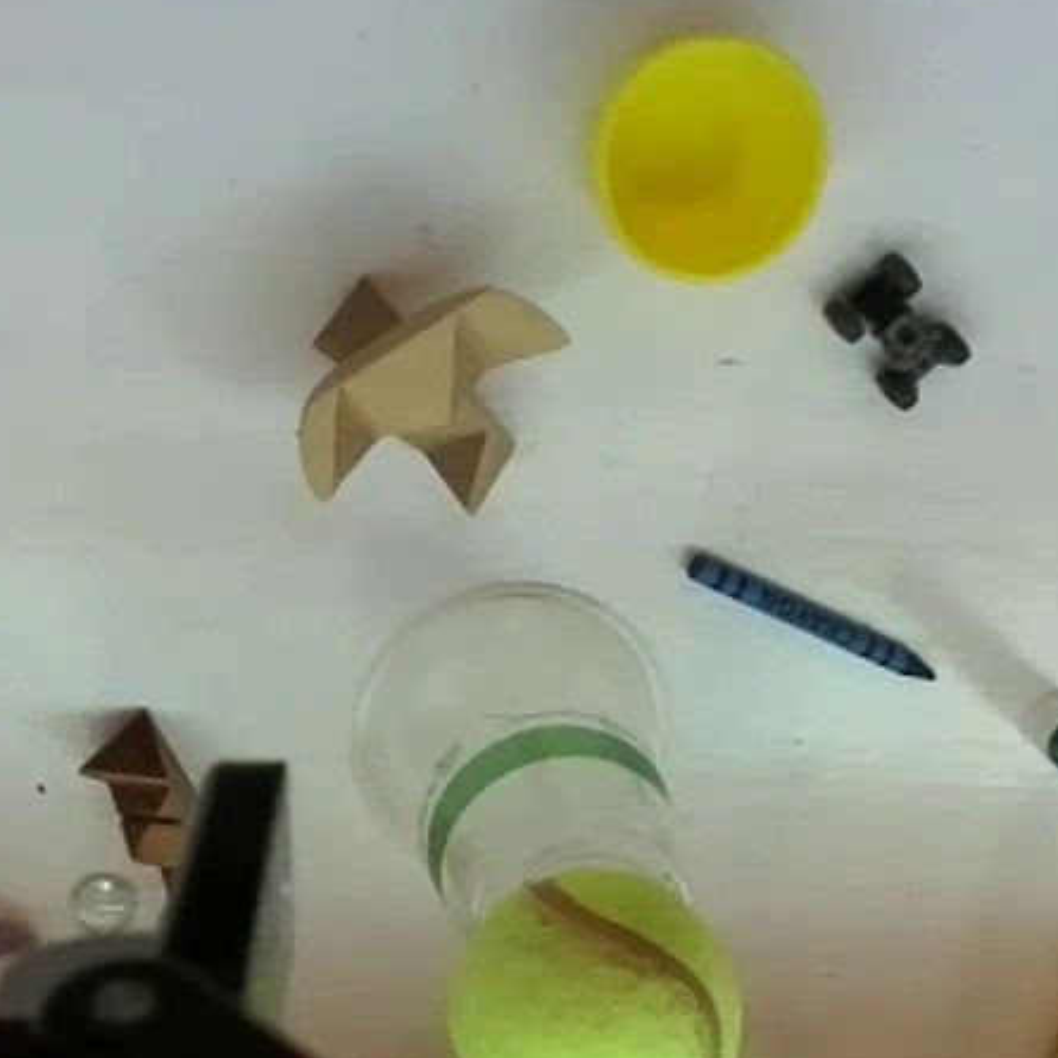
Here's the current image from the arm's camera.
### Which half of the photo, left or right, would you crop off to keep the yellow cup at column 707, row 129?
Left.

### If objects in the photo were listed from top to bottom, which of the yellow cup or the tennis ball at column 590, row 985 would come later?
The tennis ball.

